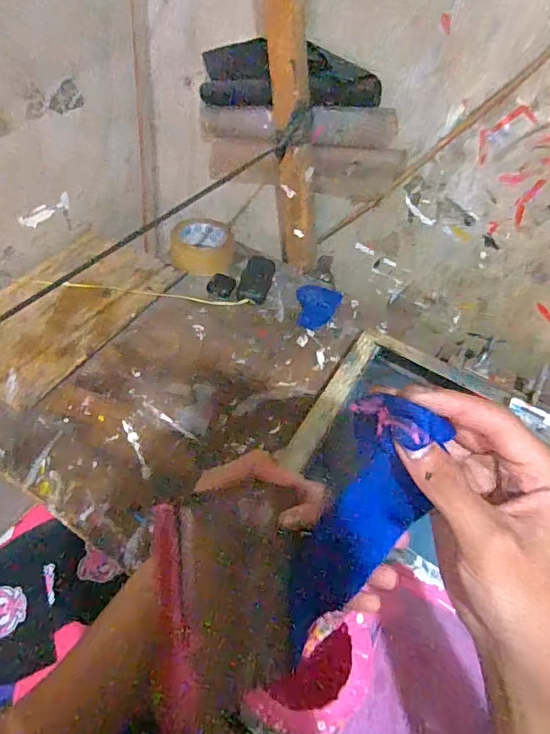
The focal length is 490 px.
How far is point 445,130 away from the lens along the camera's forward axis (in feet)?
2.162

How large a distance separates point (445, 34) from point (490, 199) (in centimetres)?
21.5

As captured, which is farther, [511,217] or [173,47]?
[173,47]

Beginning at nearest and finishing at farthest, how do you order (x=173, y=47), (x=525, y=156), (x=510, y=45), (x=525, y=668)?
(x=525, y=668), (x=510, y=45), (x=525, y=156), (x=173, y=47)

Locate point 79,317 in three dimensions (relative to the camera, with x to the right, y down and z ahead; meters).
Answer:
(-0.310, -0.079, 0.759)

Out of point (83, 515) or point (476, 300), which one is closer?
point (83, 515)

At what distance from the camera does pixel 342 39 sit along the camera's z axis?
2.084 ft

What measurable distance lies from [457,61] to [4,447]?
2.451 feet

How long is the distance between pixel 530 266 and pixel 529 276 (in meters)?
0.017

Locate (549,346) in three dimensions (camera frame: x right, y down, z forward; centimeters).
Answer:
(42.3, -3.3, 78.2)

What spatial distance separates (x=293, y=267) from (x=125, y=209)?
1.177ft

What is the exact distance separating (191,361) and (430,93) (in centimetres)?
48.9

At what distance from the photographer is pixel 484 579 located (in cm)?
23.1

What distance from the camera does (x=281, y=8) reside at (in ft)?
2.043

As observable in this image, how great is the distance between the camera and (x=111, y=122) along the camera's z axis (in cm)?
83.9

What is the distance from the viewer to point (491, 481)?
0.273 meters

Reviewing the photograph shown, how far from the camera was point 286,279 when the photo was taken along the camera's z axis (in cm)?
86.3

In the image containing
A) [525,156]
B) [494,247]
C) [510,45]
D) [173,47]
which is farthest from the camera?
[173,47]

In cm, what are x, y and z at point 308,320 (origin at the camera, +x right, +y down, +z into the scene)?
(5.4, -7.6, 80.6)

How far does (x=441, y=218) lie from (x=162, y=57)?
552 mm

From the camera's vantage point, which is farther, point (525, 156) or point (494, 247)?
point (494, 247)

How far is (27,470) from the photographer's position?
60.0 cm

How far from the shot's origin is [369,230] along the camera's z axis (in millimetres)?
806
